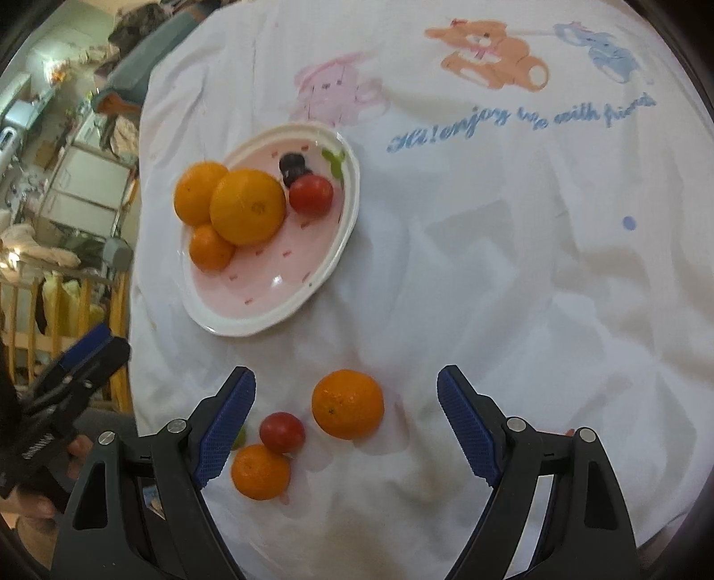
Find the depth of the point at (403, 296).
1) 16.5 centimeters
2) 8.3 centimeters
-> 1)
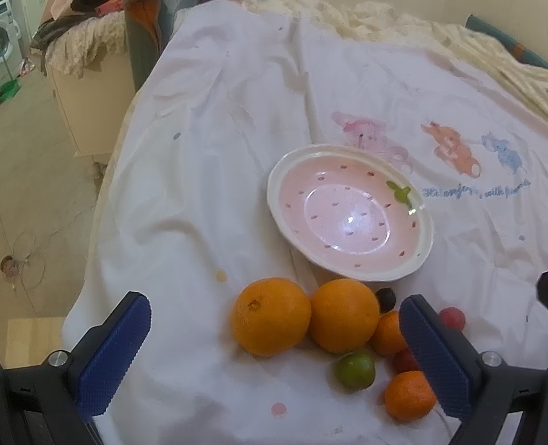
Find the depth of the point at (434, 56).
1) 40.5 centimeters
2) 22.4 centimeters
3) 73.1 centimeters
4) 132.0 centimeters
-> 3)
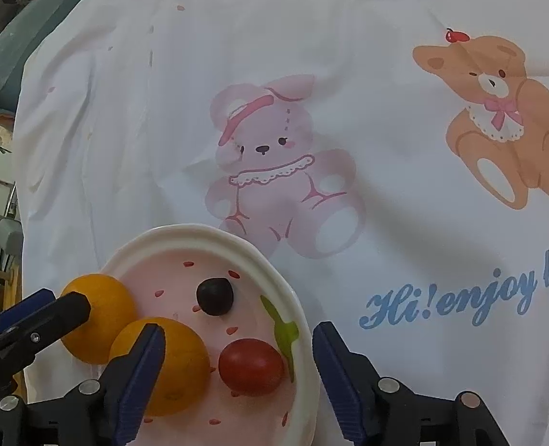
Find the depth of the point at (57, 156).
1) 51.5 centimeters
2) 28.3 centimeters
3) 15.6 centimeters
4) 93.7 centimeters
-> 2)
